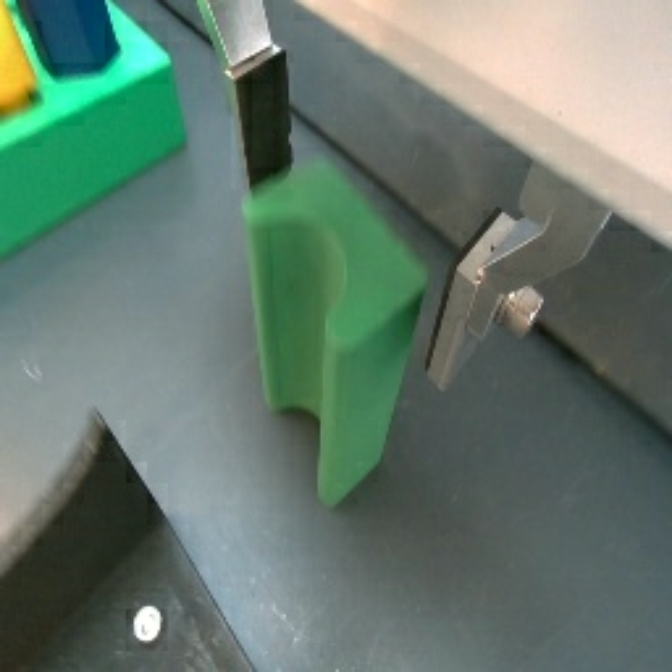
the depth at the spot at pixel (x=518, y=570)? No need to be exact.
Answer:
7 inches
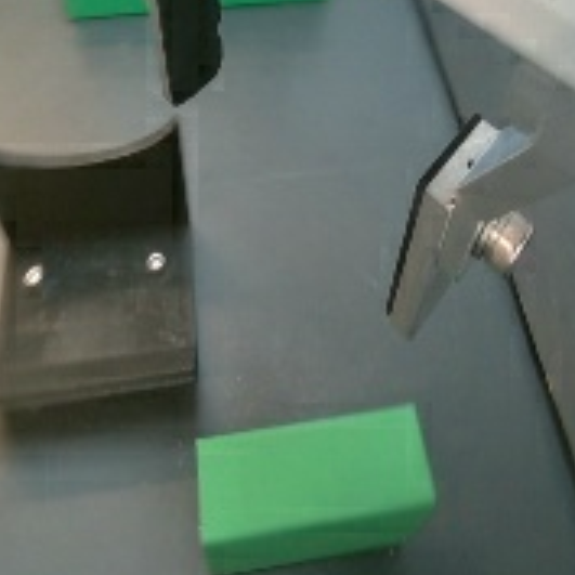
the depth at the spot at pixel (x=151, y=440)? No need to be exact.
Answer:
11 inches
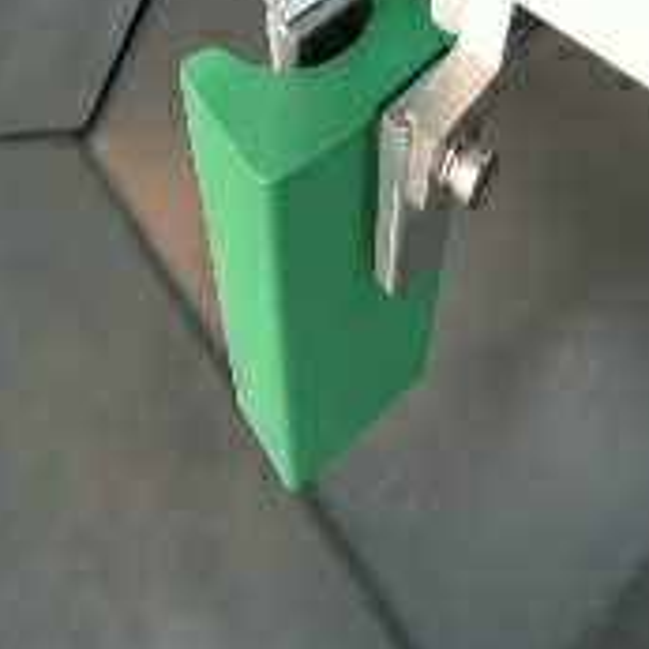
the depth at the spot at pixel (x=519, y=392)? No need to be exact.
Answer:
14 inches
